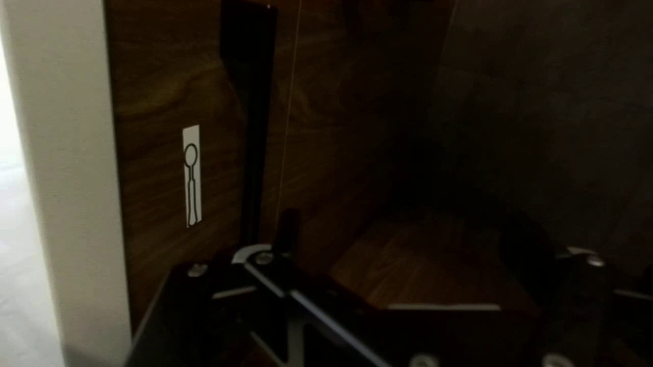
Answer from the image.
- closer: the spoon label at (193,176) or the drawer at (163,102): the drawer
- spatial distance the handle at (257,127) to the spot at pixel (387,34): 12.3 inches
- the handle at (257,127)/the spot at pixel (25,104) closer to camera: the spot at pixel (25,104)
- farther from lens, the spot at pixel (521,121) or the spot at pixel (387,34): the spot at pixel (521,121)
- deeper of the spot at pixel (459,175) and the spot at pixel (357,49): the spot at pixel (459,175)
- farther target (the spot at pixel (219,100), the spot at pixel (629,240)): the spot at pixel (629,240)
